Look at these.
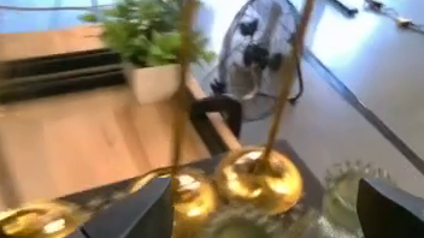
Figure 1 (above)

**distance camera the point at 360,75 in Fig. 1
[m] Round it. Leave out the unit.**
2.30

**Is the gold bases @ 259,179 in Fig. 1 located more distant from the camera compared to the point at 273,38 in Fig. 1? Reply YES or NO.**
NO.

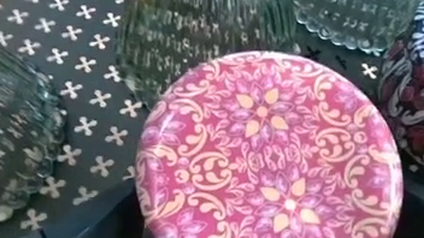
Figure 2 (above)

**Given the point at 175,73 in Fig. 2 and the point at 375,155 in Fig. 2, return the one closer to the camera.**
point at 375,155 in Fig. 2

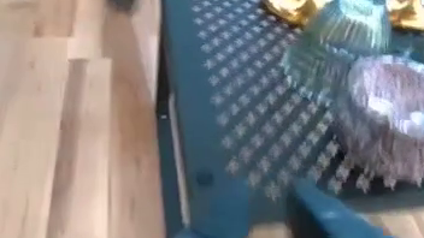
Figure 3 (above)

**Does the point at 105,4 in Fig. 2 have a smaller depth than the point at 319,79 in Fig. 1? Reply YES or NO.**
YES.

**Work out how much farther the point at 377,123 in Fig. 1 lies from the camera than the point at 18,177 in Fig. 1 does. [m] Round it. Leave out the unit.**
1.52

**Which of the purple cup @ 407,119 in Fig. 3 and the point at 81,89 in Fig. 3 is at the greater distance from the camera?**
point at 81,89 in Fig. 3

